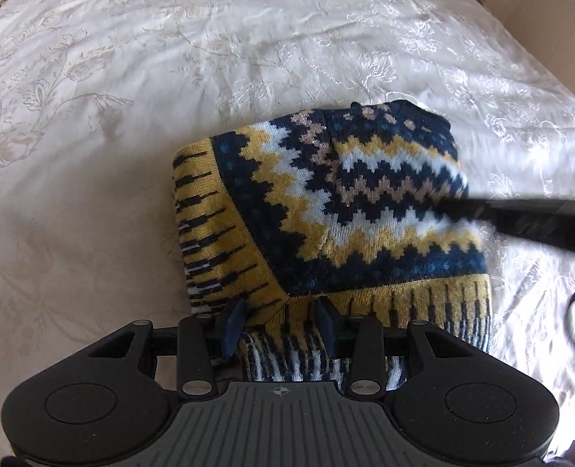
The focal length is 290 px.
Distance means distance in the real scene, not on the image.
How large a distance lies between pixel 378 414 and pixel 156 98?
0.707 feet

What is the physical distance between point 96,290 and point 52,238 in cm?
5.1

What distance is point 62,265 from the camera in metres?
0.13

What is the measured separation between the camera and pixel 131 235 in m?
0.14

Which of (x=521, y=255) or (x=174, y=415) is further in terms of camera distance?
(x=521, y=255)

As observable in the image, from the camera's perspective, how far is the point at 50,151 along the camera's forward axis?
0.472 ft

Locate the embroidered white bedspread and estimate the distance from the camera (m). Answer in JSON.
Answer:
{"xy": [92, 136], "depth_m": 0.155}

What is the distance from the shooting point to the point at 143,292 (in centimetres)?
13.5

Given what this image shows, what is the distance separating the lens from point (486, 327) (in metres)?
0.14

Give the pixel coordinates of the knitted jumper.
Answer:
[340, 213]

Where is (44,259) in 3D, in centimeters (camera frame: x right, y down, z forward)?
(-15.1, 1.5, 12.8)

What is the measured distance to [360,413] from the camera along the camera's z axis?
0.05 m

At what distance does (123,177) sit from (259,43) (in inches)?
6.37

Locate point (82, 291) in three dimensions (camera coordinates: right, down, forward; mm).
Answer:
(-115, 32, 127)

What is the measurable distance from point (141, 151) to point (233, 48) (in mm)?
123

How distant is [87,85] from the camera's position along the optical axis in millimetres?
166

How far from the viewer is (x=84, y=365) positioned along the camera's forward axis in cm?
5.8

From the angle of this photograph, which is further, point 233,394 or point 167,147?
point 167,147

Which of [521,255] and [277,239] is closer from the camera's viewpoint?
[277,239]
